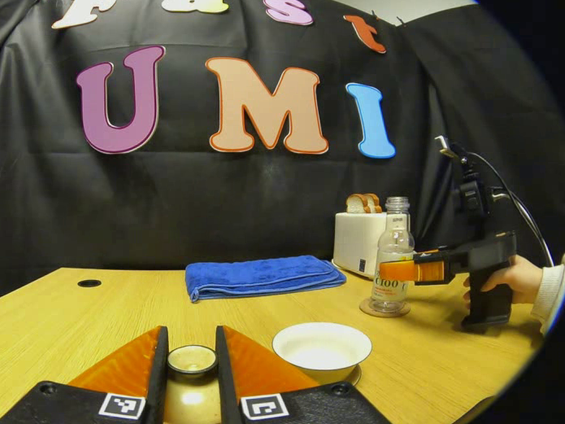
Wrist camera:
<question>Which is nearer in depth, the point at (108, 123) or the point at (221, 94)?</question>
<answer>The point at (108, 123) is nearer.</answer>
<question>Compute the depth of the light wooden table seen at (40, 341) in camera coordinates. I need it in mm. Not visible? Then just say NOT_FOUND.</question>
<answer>Roughly 166 mm.</answer>
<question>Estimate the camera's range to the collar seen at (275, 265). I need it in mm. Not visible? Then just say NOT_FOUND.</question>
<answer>NOT_FOUND</answer>
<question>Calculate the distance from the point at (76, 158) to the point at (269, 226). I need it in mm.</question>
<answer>That's roughly 541 mm.</answer>
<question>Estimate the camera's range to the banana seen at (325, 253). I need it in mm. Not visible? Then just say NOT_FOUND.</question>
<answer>NOT_FOUND</answer>
